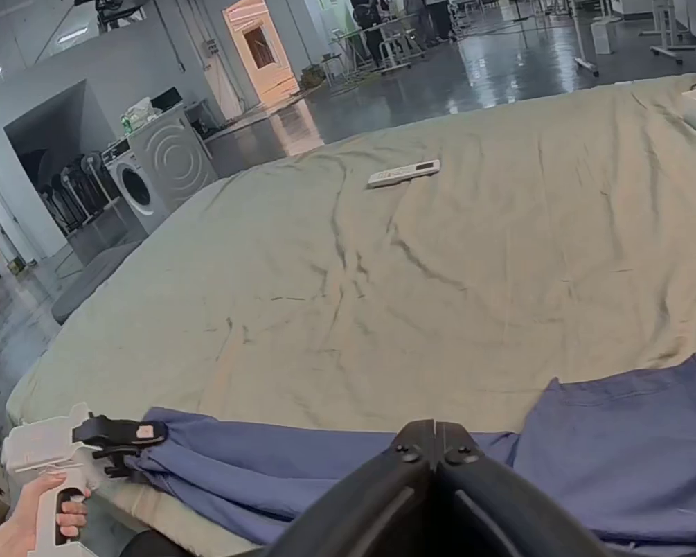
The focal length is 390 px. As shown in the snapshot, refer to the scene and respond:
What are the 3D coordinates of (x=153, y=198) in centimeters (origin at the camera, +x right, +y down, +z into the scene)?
(-148.7, -57.2, 275.3)

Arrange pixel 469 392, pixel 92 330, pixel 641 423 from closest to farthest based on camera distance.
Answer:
pixel 641 423
pixel 469 392
pixel 92 330

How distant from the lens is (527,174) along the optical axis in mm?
622

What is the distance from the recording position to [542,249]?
0.465 metres

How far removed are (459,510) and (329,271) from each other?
22.13 inches

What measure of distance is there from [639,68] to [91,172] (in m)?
7.765

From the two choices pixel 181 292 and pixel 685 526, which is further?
pixel 181 292

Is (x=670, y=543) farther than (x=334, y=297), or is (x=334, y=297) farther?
(x=334, y=297)

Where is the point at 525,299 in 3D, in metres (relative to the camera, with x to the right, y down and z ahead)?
(0.200, 0.025, 0.414)

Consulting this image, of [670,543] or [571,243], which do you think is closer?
[670,543]

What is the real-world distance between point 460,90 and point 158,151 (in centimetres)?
254.3

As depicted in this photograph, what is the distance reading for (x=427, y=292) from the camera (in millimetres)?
497

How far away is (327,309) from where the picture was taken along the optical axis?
55.6cm

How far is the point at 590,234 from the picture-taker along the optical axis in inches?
17.42

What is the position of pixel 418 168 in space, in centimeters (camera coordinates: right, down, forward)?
(14.5, -23.3, 80.4)

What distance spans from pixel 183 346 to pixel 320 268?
0.274 metres

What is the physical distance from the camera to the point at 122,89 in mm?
5968

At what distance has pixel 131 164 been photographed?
2.600 metres

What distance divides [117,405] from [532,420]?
641mm

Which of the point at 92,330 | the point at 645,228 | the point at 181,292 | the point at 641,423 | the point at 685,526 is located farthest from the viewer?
the point at 92,330

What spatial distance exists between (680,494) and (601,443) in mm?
77

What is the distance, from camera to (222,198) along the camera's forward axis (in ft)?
4.252

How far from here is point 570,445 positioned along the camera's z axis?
0.849ft
